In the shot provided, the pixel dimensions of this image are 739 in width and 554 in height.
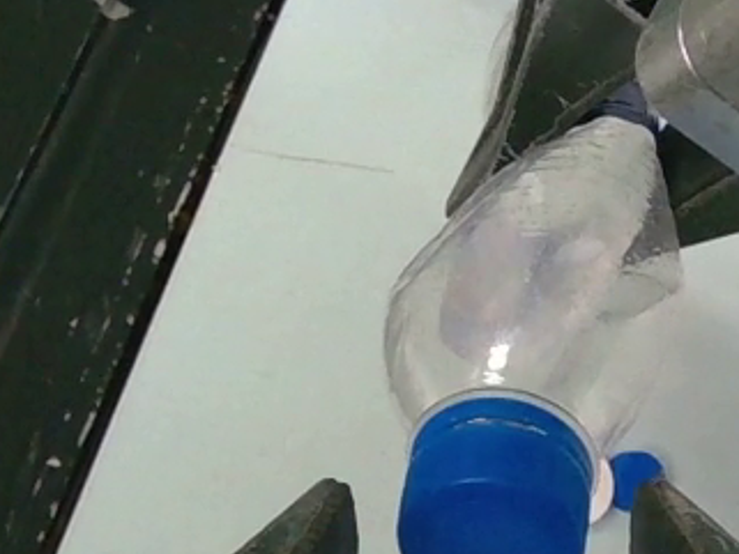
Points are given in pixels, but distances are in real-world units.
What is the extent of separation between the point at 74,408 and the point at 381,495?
0.434 feet

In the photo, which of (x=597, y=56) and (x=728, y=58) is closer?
(x=728, y=58)

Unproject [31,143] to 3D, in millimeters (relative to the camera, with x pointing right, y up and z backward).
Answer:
(-131, 51, -414)

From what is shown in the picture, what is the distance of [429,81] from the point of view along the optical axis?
0.492m

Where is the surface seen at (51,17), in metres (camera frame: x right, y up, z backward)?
(-0.126, 0.103, -0.429)

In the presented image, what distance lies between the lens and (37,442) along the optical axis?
0.391 metres

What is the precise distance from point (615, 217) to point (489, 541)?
7.3 centimetres

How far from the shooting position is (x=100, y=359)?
407mm

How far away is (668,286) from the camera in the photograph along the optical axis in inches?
7.44

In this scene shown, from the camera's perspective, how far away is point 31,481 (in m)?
0.387

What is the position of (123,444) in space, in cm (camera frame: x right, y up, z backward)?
(-9.7, -6.7, -40.4)

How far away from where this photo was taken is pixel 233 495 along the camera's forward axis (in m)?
0.413

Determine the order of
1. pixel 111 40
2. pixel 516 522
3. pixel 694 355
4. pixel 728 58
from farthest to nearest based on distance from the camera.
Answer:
pixel 694 355 > pixel 111 40 > pixel 516 522 > pixel 728 58

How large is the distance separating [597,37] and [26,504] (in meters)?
0.302

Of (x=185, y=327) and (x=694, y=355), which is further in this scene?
(x=694, y=355)

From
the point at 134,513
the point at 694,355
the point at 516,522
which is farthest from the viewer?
the point at 694,355

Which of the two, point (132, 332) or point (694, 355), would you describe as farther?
point (694, 355)

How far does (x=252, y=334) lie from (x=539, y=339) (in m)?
0.276

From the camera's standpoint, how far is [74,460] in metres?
0.395

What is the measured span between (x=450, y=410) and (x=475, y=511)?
0.063 feet

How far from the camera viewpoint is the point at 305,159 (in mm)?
459

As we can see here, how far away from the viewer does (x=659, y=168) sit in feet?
0.653

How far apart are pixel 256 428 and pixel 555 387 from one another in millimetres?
274
